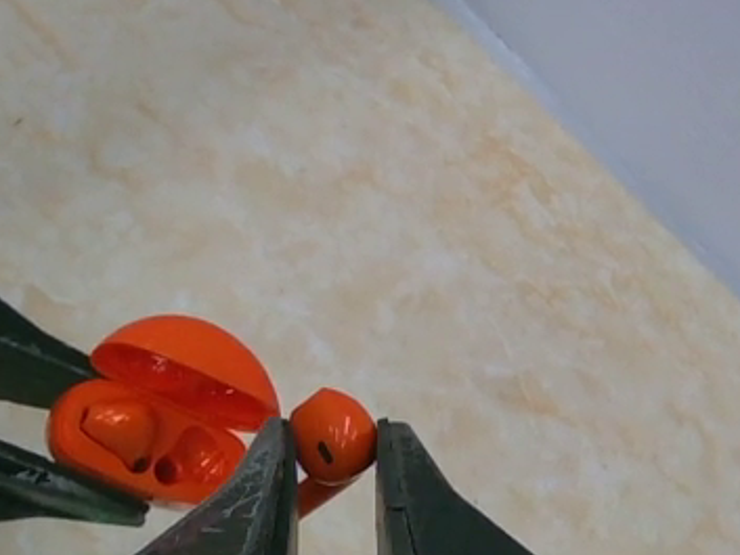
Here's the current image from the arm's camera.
Input: How much farther off is the spot at <82, 36> than the spot at <105, 424>?
A) 39 centimeters
B) 25 centimeters
Output: A
Input: Depth of the spot at <116, 298> from the viewer?
A) 48 centimeters
B) 79 centimeters
Output: A
Input: Tell me how much more distant the spot at <611, 143> is than the spot at <466, 401>.
A) 11 centimeters
B) 19 centimeters
Output: B
Input: For this image, determine the depth of the spot at <491, 132>.
A) 37 centimeters
B) 69 centimeters
Output: B
Input: Depth of the spot at <472, 499> from the viewer?
A) 78 centimeters
B) 50 centimeters
C) 33 centimeters
Output: B
